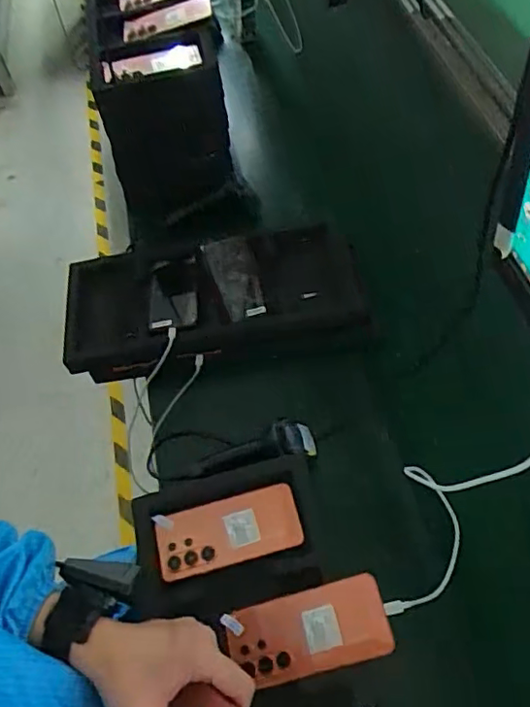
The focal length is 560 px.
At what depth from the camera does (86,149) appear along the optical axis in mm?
2379

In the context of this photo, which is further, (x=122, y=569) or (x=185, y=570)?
(x=185, y=570)

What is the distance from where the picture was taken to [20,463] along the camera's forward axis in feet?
4.98

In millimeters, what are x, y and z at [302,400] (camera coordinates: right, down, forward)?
(58, 73, 875)

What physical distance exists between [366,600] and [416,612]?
52mm

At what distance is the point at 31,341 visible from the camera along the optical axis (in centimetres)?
177.9

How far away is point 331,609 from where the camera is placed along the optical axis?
59.4cm

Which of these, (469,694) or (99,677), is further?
(469,694)

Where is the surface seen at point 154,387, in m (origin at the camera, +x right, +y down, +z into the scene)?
(-0.173, 0.054, 0.880)

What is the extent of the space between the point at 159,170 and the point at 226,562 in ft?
2.49

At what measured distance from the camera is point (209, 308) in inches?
36.53

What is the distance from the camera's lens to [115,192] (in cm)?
217.2

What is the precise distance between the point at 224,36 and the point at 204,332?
1027mm

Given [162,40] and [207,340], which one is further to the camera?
[162,40]

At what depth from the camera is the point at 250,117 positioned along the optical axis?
73.86 inches

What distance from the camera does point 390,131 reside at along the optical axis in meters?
1.78

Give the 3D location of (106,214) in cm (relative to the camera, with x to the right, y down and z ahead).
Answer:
(-61.0, -53.6, 215.7)

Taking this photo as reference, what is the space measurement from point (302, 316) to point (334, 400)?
0.495 feet

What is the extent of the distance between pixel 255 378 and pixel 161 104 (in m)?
0.52

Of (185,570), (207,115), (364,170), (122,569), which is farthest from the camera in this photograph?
(364,170)

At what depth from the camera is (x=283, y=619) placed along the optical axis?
1.977ft

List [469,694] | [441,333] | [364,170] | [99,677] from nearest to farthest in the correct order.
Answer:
[99,677], [469,694], [441,333], [364,170]

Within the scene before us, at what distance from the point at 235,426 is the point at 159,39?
0.73 metres
